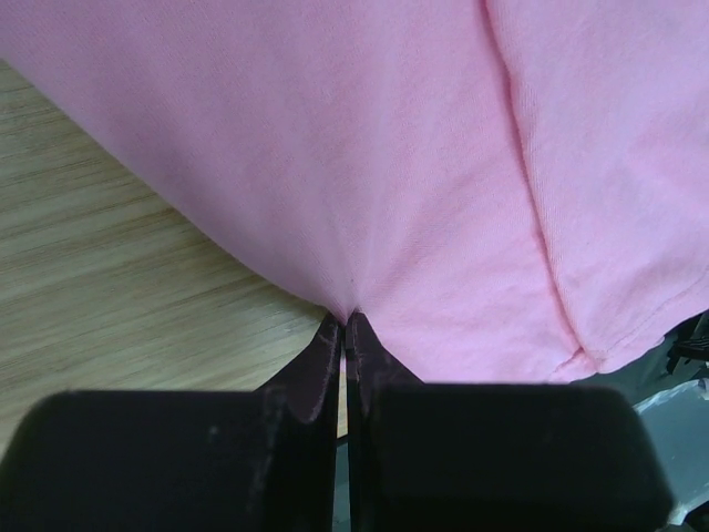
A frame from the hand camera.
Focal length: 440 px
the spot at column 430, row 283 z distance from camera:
151 millimeters
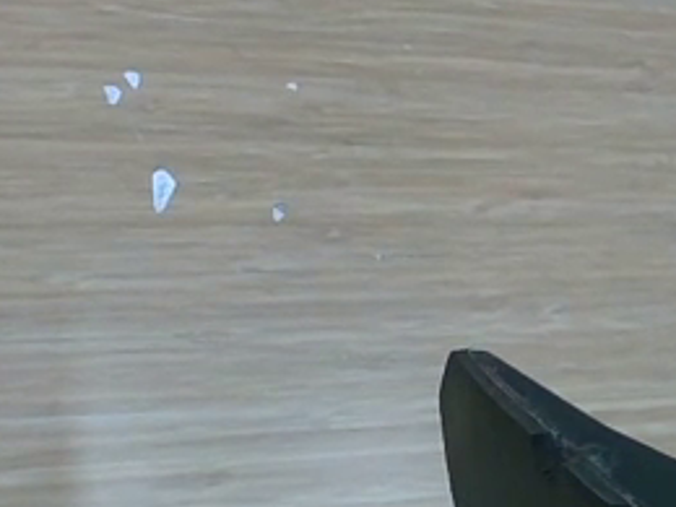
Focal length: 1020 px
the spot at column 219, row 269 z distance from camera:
388 millimeters
